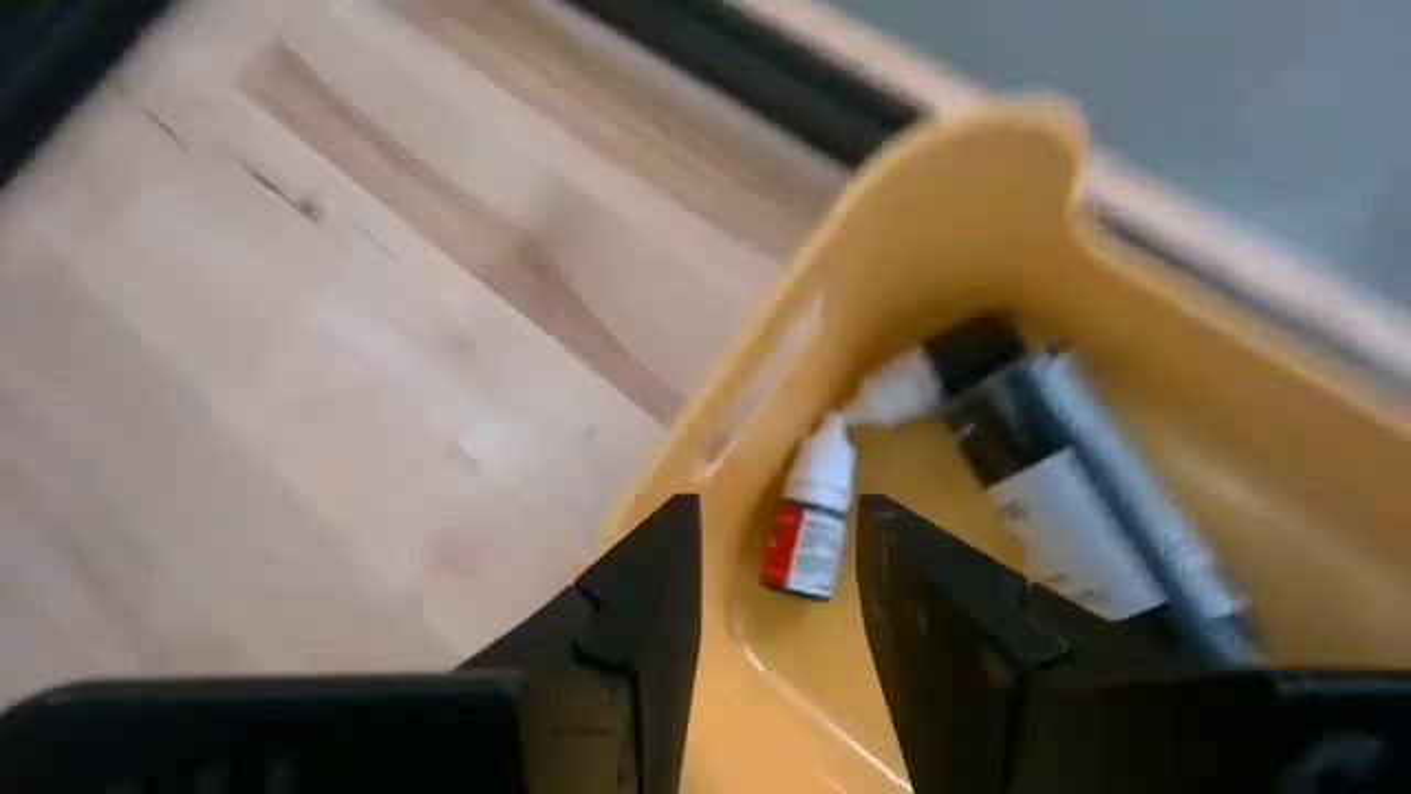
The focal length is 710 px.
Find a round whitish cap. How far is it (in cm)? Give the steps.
Position in the image: (821, 475)
Edge pixels: (798, 453), (854, 465)
Size in the image = √((854 − 798)² + (465 − 453)²) = 57 px
Actual size ≈ 1.5 cm
Distance = focal length × actual size ÷ size in the image = 710 × 1.5 ÷ 57 = 18.7 cm
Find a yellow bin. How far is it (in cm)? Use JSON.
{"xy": [953, 239], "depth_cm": 15.5}
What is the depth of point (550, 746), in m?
0.039
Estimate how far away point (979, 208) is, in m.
0.147
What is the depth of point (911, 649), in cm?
8.1
